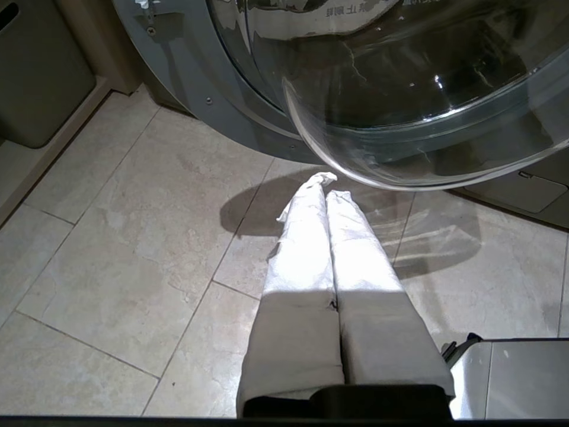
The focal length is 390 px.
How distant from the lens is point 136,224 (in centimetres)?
89.1

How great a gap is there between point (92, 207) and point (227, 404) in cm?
55.6

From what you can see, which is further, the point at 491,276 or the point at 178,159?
the point at 178,159

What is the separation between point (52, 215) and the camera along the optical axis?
91.5cm

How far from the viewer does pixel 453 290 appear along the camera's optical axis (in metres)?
0.771

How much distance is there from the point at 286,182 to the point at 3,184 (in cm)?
68.6

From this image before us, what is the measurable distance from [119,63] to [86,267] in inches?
20.90

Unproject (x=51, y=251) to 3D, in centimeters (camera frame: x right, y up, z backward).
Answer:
(-53.4, -8.8, -87.9)

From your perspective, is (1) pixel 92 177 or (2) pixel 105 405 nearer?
(2) pixel 105 405

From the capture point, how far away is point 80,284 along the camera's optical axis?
0.849m

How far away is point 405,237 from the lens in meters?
0.832

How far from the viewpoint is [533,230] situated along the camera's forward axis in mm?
825

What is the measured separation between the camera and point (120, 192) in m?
0.934

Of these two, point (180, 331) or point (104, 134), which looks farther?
point (104, 134)

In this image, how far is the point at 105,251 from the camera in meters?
0.863

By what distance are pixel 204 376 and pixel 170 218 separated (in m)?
0.360

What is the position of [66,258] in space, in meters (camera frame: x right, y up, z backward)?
(-0.495, -0.102, -0.870)

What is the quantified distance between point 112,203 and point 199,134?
0.915 ft

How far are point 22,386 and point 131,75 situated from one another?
783 mm

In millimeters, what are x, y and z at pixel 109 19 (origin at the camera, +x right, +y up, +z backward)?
(-412, 459, -908)

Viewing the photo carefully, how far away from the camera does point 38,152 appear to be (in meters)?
0.958
